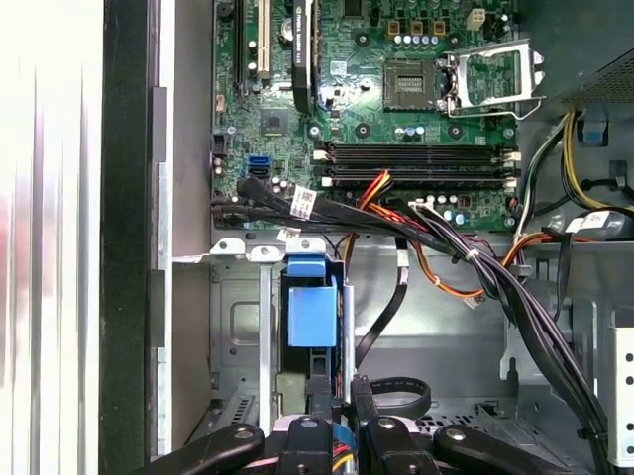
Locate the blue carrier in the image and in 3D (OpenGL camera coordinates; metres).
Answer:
(313, 317), at (-0.001, -0.033, -0.172)

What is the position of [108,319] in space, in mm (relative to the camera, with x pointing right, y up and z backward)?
(-82, -31, -154)

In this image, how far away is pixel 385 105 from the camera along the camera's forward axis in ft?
1.028

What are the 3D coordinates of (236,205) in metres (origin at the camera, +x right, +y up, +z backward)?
(-0.055, 0.025, -0.273)

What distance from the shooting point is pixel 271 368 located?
0.579 feet

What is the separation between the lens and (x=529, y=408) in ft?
0.981

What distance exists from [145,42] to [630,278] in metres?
0.257

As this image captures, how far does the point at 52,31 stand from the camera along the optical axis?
13.02 inches

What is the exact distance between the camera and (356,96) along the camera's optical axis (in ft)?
1.034

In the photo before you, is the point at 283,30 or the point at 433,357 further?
the point at 433,357

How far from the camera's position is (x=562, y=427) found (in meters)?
0.262

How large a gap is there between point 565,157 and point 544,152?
0.64 inches

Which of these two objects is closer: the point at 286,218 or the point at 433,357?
the point at 286,218

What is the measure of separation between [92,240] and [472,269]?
0.318 m

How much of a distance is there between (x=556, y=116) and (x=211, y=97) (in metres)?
0.276

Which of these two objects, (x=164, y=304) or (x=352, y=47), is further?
(x=352, y=47)

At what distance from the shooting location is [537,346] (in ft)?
0.687

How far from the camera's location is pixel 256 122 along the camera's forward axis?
313 mm
